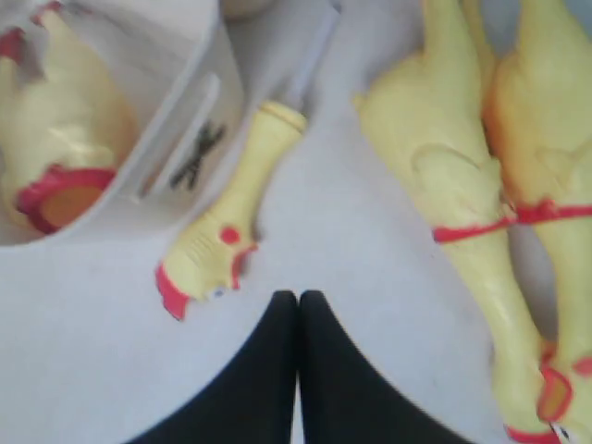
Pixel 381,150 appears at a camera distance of 11.5 inches.
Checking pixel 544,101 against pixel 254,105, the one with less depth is pixel 544,101.
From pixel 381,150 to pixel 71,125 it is 7.2 inches.
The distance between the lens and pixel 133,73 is 14.4 inches.
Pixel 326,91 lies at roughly 14.0 inches from the camera.
